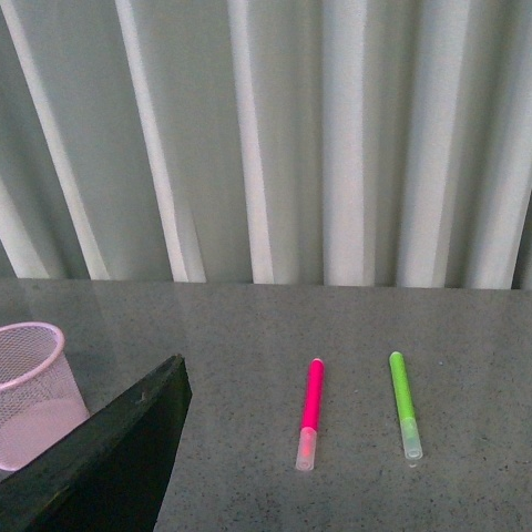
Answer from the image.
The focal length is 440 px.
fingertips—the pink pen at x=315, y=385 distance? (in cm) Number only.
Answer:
37.0
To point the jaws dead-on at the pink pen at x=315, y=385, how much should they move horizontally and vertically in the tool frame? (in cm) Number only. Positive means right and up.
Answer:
[-2.0, -26.1]
